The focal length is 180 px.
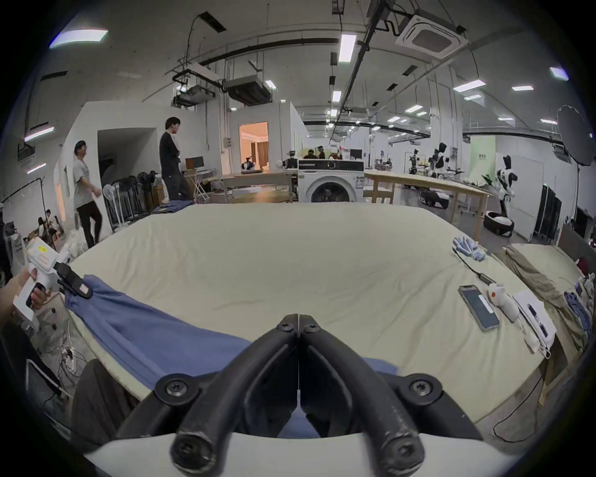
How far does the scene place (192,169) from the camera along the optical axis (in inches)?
175.09

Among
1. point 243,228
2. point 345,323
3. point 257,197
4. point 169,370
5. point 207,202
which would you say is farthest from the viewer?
point 207,202

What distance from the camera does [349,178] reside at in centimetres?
142.5

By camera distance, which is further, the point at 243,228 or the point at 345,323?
the point at 243,228

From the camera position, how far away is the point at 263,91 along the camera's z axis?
4310 mm

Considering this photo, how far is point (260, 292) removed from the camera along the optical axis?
14.11 inches

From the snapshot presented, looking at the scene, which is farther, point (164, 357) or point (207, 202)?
point (207, 202)

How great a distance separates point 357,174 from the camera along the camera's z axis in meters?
1.400

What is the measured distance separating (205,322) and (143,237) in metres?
0.696

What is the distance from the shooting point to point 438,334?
0.221 metres

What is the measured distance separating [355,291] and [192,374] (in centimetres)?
33.9

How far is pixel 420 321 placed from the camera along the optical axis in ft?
0.845

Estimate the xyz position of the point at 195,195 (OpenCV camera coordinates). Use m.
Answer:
(-2.847, -1.195, 4.273)

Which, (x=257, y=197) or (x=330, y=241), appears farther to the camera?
(x=257, y=197)

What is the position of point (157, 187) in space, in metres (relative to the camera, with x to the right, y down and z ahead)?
(-3.794, -1.393, 3.658)

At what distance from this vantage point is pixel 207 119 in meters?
4.766

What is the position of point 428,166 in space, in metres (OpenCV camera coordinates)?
(4.507, -2.491, 4.695)

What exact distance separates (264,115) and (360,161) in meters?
5.673

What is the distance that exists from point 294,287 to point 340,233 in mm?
344

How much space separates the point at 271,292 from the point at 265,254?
0.552 ft

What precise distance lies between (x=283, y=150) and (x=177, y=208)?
563.1 cm

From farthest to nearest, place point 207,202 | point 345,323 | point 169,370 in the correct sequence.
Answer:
point 207,202 > point 345,323 > point 169,370

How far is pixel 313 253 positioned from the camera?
50.9 cm
